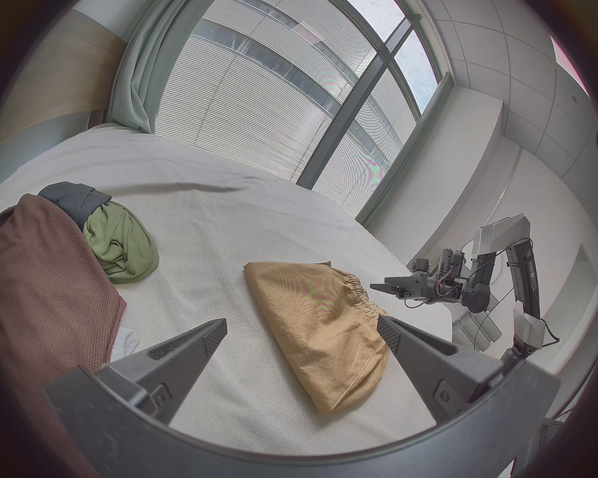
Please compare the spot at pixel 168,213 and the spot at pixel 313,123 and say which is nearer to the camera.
The spot at pixel 168,213.

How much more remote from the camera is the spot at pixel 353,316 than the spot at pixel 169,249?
0.060 m.

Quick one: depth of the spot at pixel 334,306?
0.280 m.

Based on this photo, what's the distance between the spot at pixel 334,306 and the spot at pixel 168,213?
0.376 m.

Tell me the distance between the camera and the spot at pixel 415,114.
1.477 m.

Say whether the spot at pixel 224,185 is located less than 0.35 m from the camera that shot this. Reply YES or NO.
NO.

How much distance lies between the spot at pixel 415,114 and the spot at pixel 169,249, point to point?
2.700 m.

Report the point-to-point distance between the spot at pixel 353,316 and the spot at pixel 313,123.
1.428 m.

